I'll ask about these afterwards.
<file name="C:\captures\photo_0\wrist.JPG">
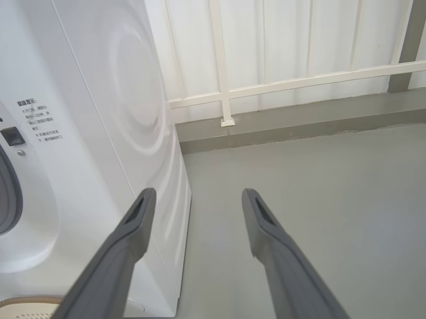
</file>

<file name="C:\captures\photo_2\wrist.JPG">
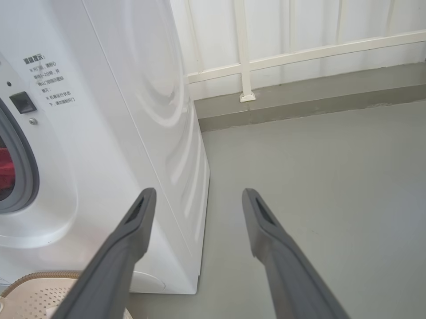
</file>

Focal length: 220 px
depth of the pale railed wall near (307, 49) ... 0.939 m.
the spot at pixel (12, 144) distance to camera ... 0.246 m.
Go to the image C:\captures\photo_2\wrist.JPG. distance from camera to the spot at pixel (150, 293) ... 0.450 m.
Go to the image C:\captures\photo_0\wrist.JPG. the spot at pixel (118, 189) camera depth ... 0.280 m.
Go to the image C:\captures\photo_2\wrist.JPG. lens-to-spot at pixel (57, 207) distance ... 0.319 m.
